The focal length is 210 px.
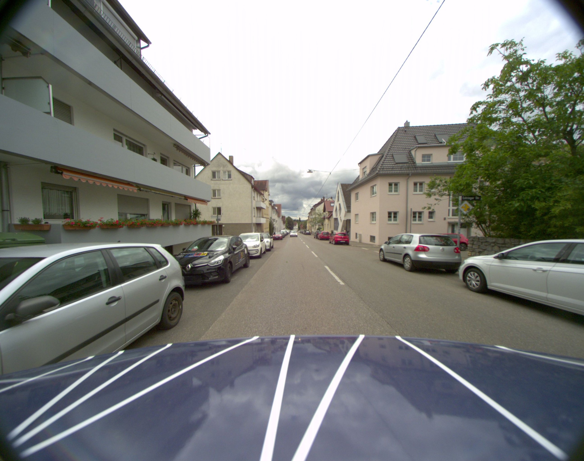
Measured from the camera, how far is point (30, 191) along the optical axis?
585 cm

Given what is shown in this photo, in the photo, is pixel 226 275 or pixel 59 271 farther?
pixel 226 275

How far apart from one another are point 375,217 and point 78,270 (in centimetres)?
2298

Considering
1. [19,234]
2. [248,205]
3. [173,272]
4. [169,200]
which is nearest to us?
[173,272]

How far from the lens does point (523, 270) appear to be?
4.09 m

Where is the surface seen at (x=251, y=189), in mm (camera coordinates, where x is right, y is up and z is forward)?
(-6080, 6379, 30143)

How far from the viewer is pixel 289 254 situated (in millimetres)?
14113

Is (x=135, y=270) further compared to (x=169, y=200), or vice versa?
(x=169, y=200)

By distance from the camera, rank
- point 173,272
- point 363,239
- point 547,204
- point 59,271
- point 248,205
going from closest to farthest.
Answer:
point 59,271, point 173,272, point 547,204, point 363,239, point 248,205

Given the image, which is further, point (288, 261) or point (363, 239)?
point (363, 239)

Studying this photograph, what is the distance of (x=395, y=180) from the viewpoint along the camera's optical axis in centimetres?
2024

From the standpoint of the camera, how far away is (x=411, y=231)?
20206mm

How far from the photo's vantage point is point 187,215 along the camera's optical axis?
14702 millimetres

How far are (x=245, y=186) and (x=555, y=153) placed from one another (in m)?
28.2

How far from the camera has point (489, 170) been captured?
907cm

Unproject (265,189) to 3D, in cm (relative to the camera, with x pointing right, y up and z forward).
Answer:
(-608, 973, 4570)

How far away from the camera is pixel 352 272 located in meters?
8.05

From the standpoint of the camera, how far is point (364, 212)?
81.9 ft

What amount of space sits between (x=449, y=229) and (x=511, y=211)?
556 inches

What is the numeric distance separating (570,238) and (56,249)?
15.3 m

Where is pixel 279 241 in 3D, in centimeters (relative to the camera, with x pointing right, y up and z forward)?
(-195, -128, 3022)

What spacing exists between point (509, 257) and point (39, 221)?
1234cm

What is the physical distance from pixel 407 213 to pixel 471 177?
468 inches
